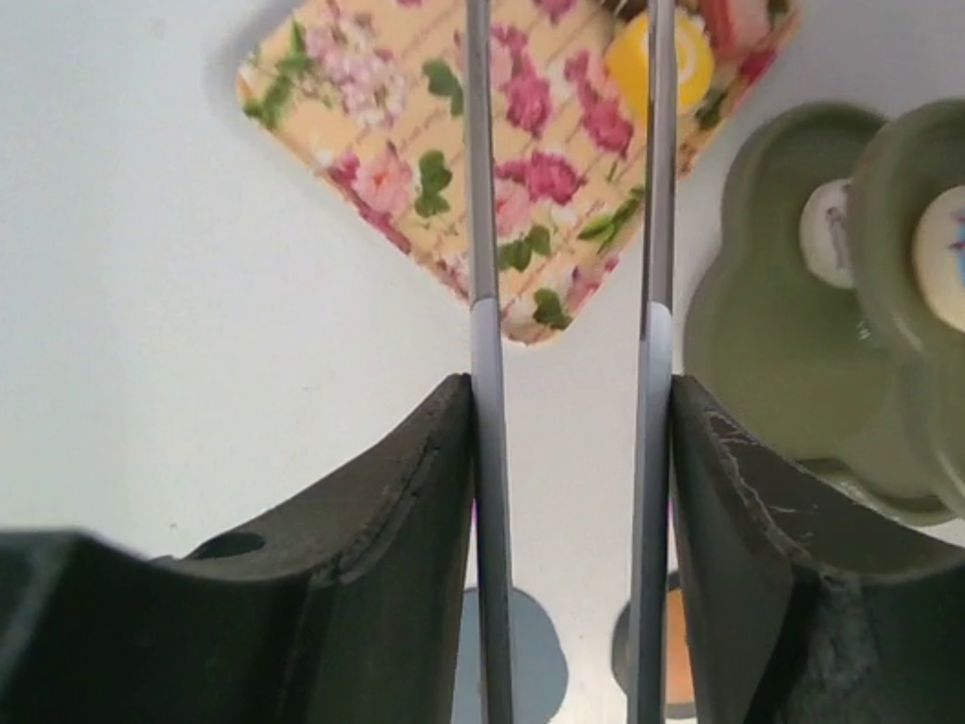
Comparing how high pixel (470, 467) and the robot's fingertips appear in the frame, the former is lower.
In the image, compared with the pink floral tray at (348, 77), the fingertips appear lower.
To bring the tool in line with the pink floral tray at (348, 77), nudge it left.
